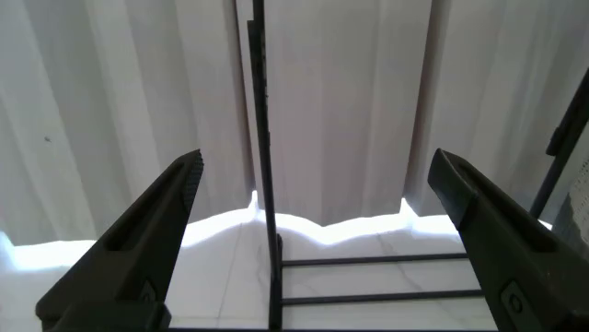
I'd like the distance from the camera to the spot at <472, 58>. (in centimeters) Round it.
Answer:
Around 89 cm.
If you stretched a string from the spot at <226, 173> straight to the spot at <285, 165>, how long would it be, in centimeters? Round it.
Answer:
They're about 22 cm apart.
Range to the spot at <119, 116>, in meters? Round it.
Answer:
Roughly 0.93 m.
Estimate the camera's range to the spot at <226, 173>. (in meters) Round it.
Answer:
Around 1.11 m.
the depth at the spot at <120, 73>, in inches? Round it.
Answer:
35 in.
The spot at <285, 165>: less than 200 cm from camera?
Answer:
yes
